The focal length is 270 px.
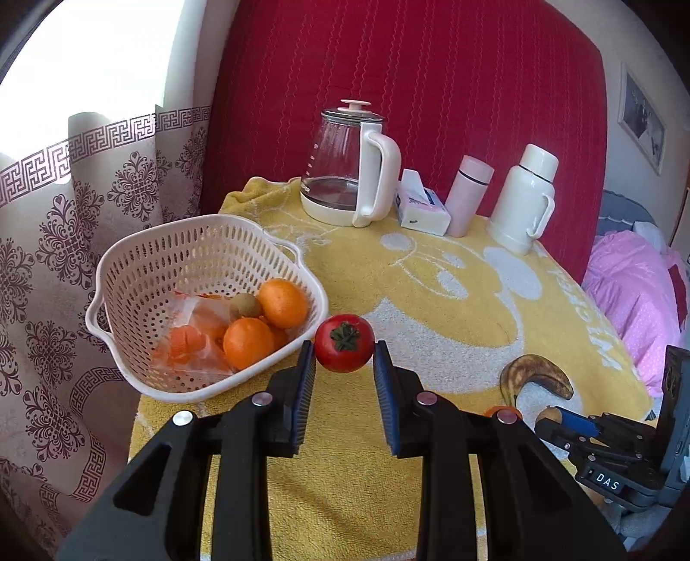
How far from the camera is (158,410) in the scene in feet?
0.49

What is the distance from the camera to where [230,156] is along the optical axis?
2.478 ft

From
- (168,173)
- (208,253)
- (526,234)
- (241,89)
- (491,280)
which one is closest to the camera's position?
(208,253)

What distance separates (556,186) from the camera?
0.77 metres

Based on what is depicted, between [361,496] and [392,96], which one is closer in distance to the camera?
[361,496]

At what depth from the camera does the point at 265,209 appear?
0.41 metres

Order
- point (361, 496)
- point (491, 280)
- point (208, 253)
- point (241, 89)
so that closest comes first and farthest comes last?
point (361, 496), point (208, 253), point (491, 280), point (241, 89)

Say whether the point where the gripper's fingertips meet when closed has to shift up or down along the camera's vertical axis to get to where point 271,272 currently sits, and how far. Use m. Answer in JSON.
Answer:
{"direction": "up", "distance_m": 0.045}

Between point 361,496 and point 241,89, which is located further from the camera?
point 241,89

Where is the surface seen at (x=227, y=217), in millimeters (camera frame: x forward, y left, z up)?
(246, 116, 66)

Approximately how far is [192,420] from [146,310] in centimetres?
20.2

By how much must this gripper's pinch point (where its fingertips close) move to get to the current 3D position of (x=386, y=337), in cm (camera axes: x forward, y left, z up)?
(13.4, -4.6, -2.1)

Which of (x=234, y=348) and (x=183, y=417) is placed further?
(x=234, y=348)

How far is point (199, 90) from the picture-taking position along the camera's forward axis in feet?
1.78

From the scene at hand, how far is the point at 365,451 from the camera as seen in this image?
16.7 centimetres

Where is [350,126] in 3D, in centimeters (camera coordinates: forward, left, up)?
(35.0, -1.3, 23.6)

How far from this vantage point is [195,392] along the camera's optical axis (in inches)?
4.57

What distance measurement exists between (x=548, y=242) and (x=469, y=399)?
1.05 meters

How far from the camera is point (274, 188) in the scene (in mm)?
449

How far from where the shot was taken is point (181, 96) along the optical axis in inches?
17.61

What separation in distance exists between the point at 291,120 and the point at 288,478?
0.87 m

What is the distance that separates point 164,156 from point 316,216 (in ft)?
1.50

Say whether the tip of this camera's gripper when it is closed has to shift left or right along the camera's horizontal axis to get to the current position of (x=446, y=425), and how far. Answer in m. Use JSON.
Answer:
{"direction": "right", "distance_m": 0.030}

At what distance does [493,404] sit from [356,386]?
143mm

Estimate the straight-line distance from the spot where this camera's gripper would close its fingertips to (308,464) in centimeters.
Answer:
9.5

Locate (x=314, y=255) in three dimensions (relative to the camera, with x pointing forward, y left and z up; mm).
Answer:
(339, 35, 36)

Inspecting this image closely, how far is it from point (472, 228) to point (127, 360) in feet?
2.08
